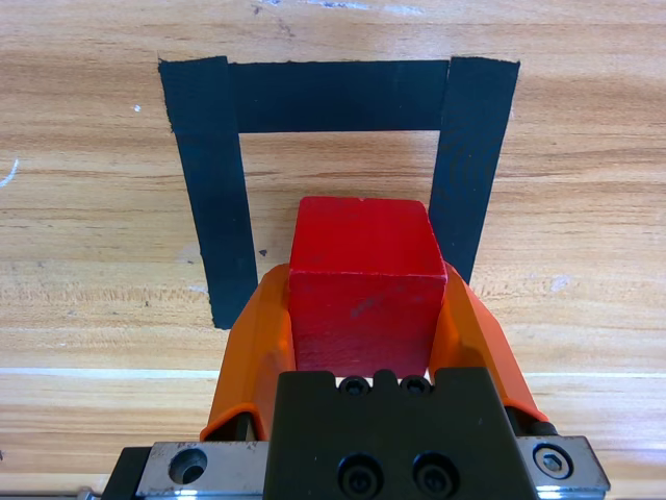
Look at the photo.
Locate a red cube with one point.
<361, 286>
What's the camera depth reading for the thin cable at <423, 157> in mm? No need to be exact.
not in this picture
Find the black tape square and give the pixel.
<213, 208>
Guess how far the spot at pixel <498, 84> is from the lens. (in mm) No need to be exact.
118 mm
